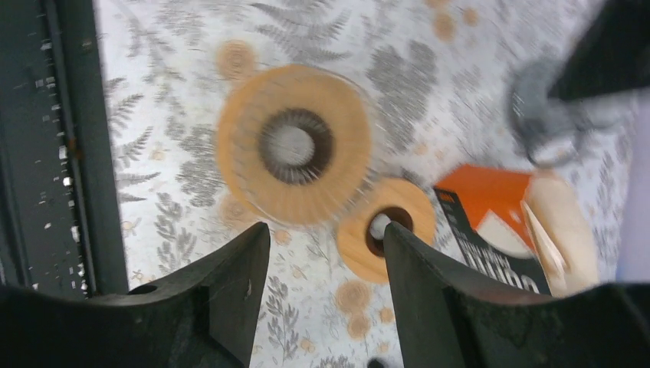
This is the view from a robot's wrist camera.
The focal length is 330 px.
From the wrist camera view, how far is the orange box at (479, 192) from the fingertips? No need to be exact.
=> 25 centimeters.
